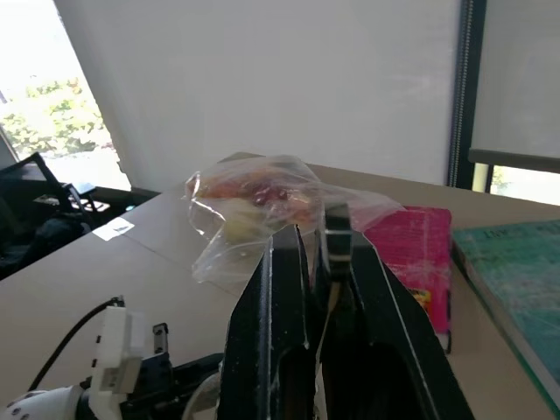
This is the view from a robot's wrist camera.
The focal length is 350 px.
The distance from the camera to the surface at (544, 75) is 0.589 meters.
Given the surface at (388, 229) and the surface at (379, 288), the farther one from the lens is the surface at (388, 229).
Between the surface at (388, 229) and the surface at (379, 288), the distance is 0.442 meters.
